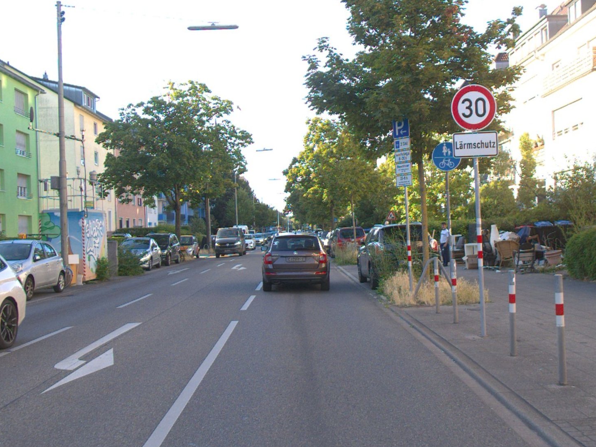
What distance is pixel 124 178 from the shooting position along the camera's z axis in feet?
129

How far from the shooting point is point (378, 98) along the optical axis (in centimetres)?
1297

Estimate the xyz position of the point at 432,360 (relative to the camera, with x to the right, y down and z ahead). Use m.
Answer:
(1.51, 1.46, 7.42)

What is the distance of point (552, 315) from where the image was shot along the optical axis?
10.4m

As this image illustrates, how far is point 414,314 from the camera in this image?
11437 mm

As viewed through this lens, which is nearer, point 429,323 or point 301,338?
point 301,338

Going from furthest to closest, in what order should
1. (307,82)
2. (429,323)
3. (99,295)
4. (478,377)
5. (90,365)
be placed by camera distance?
1. (99,295)
2. (307,82)
3. (429,323)
4. (90,365)
5. (478,377)

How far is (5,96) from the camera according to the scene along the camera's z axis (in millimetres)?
43249

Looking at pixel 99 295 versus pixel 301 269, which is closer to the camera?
pixel 301 269

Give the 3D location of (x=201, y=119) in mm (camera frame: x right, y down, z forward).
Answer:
(-6114, -6268, 41965)

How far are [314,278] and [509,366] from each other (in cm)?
913

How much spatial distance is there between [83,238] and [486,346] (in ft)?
57.6

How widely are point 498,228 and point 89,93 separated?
160 ft

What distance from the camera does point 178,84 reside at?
4161cm

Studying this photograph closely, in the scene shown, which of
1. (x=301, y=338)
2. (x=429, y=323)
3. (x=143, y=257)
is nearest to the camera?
(x=301, y=338)

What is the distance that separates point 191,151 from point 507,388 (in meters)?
34.6

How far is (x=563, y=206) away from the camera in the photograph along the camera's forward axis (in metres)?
20.6

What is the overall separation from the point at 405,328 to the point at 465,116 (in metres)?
3.11

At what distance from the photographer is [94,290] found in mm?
20387

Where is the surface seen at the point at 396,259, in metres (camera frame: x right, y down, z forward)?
(2.39, 0.83, 16.03)

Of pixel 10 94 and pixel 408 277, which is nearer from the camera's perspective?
pixel 408 277

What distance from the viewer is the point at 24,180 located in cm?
4649

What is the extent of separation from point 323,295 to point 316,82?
4.79 metres
